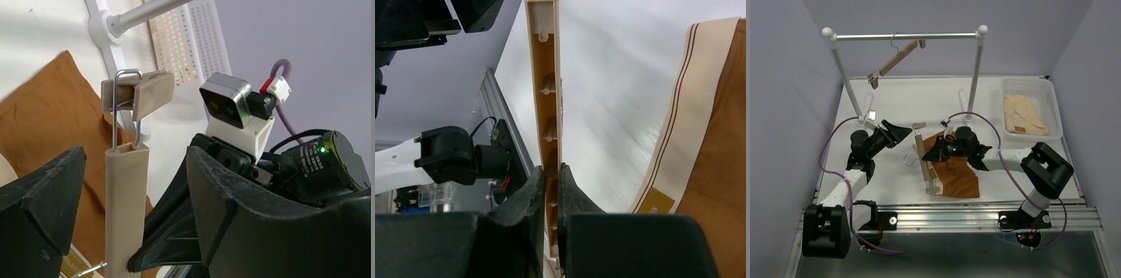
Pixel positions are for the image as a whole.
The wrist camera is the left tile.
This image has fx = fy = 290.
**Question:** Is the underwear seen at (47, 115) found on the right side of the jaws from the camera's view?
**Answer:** no

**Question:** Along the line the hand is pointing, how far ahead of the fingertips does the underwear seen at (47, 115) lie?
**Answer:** approx. 132 mm

